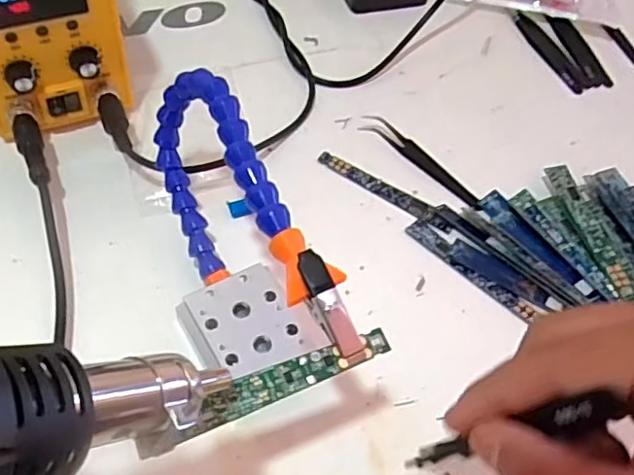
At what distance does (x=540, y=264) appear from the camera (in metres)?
0.386

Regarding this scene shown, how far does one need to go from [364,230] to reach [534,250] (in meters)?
0.104

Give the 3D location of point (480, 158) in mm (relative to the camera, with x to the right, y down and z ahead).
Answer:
(113, -55, 439)

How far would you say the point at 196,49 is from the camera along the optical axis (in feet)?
1.575

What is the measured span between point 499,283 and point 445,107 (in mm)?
151

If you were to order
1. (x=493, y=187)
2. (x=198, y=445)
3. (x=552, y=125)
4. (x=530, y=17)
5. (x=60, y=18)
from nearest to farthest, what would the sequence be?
(x=198, y=445) < (x=60, y=18) < (x=493, y=187) < (x=552, y=125) < (x=530, y=17)

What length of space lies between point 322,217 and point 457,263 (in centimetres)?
8.9

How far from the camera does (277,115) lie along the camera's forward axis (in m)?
0.445

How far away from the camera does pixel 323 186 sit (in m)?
0.413

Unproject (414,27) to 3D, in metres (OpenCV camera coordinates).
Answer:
(0.076, -0.164, 0.486)

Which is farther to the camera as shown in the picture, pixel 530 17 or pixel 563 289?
pixel 530 17

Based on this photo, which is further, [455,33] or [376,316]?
[455,33]

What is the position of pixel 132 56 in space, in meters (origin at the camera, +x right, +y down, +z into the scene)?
(-0.142, -0.140, 0.462)

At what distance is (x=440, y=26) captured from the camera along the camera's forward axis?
20.70 inches

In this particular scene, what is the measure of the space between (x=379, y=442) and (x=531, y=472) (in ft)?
0.436

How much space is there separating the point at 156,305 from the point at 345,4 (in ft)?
1.096

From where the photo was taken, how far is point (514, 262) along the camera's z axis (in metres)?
0.386

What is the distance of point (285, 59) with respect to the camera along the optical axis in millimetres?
479

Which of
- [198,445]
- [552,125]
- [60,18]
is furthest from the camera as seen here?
[552,125]

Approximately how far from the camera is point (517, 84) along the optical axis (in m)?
0.491

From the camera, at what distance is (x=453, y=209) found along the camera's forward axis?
0.411 meters

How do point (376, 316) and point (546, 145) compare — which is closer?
point (376, 316)

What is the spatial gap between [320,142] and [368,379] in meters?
0.175
